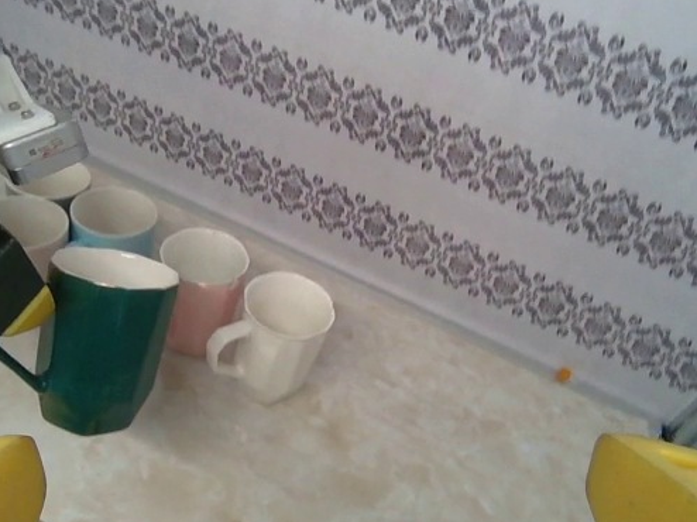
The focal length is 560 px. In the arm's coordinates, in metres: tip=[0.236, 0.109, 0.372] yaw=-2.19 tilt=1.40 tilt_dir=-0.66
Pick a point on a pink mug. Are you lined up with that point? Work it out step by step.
Pink mug: pixel (201, 289)
Spot straight below the gripper: below the picture
Gap right in the picture ≈ -0.038 m
Gap up in the picture ≈ 0.323 m
Picture right, in the arm's axes = (cos(yaw), sin(yaw)) = (cos(-2.19), sin(-2.19)) = (-0.580, -0.814)
Picture up, in the arm's axes = (-sin(yaw), cos(yaw)) = (0.814, -0.580)
Move = gap right × picture right + gap up × picture up = -0.038 × (-0.580, -0.814) + 0.323 × (0.814, -0.580) = (0.285, -0.156) m
Goal = tip + move = (0.236, 0.109) + (0.285, -0.156) = (0.521, -0.047) m
Distance to move = √(0.285² + (-0.156)²) = 0.325 m
Lined up (within 0.02 m)? 0.325 ≥ 0.02, so no
